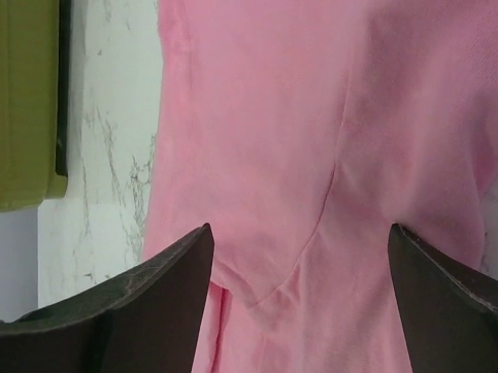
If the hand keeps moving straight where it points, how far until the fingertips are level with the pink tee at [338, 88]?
5.2 cm or so.
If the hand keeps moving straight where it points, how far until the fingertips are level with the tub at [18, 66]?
29.3 cm or so.
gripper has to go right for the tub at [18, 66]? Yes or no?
no
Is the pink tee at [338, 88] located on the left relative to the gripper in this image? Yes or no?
no
